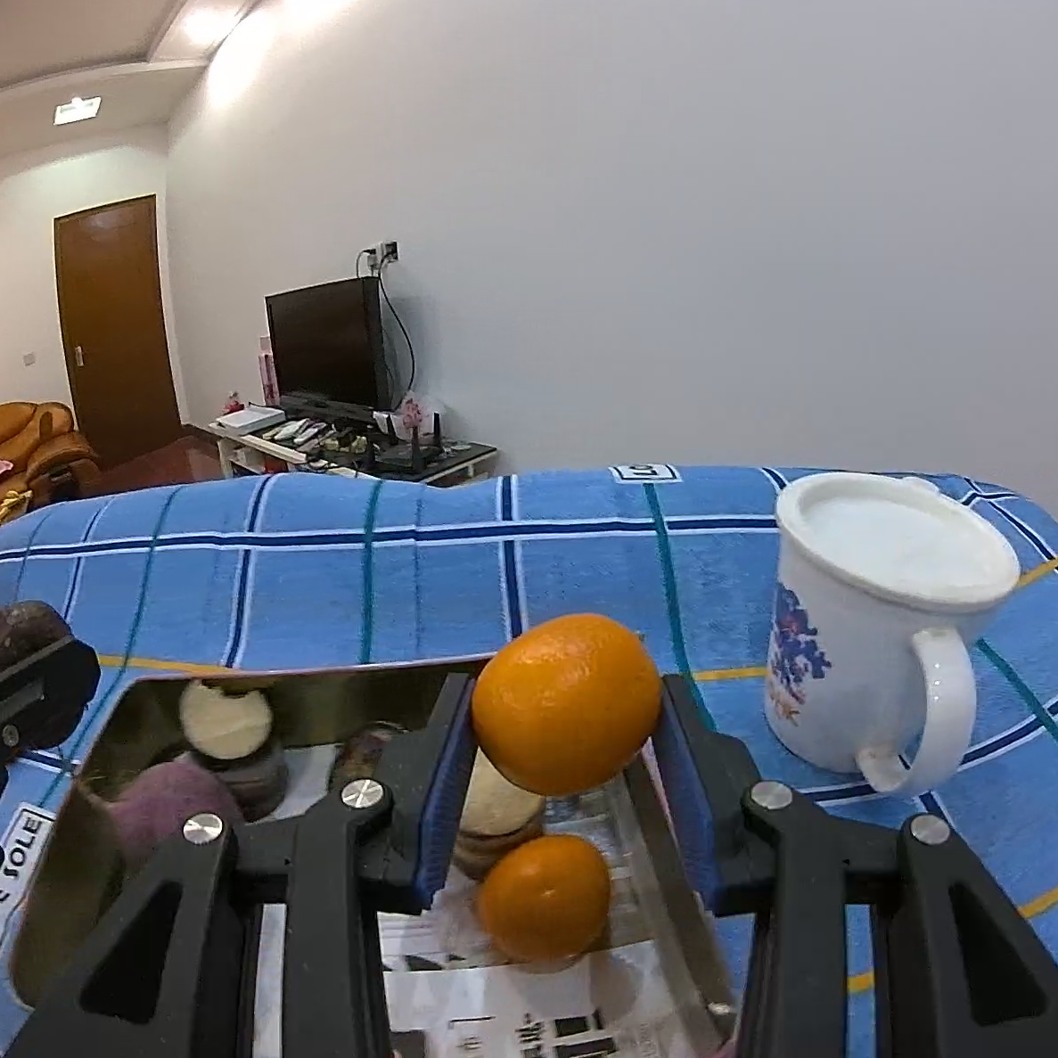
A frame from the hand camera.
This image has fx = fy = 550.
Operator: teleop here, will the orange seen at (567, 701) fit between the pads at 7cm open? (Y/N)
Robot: Y
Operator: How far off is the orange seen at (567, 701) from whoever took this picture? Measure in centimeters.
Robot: 9.8
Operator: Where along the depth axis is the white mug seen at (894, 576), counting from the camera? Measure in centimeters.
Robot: 14.7
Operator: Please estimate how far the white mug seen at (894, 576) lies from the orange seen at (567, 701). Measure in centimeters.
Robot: 11.5
